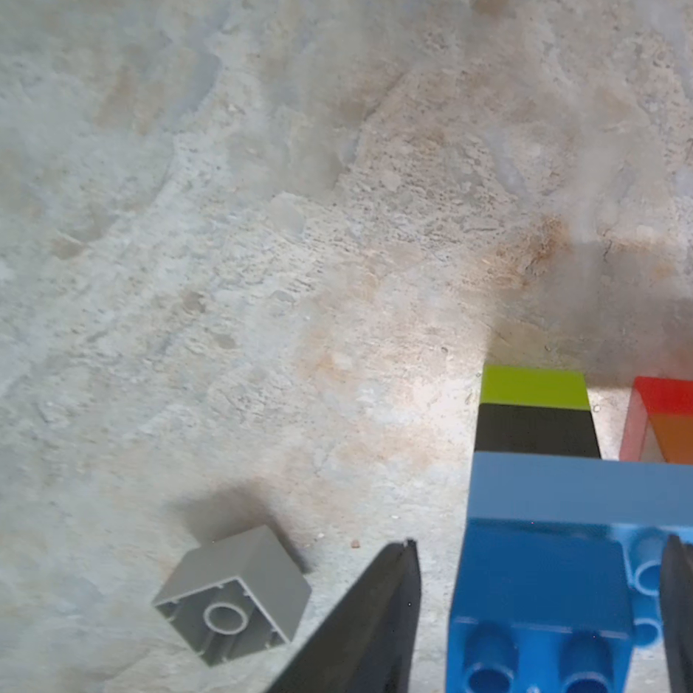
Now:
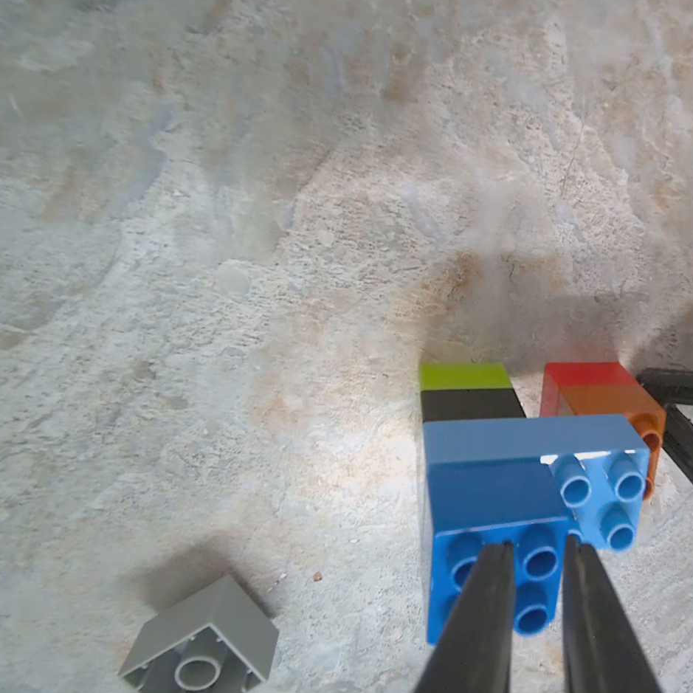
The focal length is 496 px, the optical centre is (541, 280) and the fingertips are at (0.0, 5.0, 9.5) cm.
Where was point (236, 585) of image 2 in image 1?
[273, 537]
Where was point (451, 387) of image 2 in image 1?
[513, 401]
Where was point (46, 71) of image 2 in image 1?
out of view
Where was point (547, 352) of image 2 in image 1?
[639, 353]
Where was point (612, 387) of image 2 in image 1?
out of view
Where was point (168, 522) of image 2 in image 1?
[212, 459]
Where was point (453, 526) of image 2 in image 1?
[478, 613]
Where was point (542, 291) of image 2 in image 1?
[643, 279]
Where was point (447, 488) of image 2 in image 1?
[483, 557]
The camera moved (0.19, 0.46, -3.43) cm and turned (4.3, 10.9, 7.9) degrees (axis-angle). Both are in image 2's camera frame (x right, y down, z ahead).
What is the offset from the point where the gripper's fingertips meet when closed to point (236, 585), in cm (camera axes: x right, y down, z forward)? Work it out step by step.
Match in image 1: (273, 537)
Lens distortion: small
With the camera's turn undone = (273, 537) rotated by (-4.3, -10.9, -7.9) degrees = (168, 674)
Disparity in y = 674 - 585 = 89 px
Pixels from centre = 674 - 280 = 394 px
Depth = (focal length * move down - pixels from centre * move ahead) / disparity = (496 * 0.46 - 394 * (-3.43)) / 89 = (228.16 - (-1351.42)) / 89 = 1579.58 / 89 = 17.7 cm
Right of the camera ~ -10.8 cm
Down from the camera ~ 10.1 cm
Offset = (right, down, depth) - fingertips = (-10.8, 10.1, 17.7) - (0.0, 5.0, 9.5) = (-10.8, 5.1, 8.2) cm
Between the fingers? no
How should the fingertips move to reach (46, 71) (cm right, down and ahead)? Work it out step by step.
Match in image 1: out of view, so can't triangulate
Depth by eye ~ 12.7 cm
Right of the camera ~ -12.7 cm
Down from the camera ~ -5.1 cm
Offset = (right, down, depth) - fingertips = (-12.7, -5.1, 12.7) - (0.0, 5.0, 9.5) = (-12.7, -10.1, 3.2) cm
Between the fingers? no
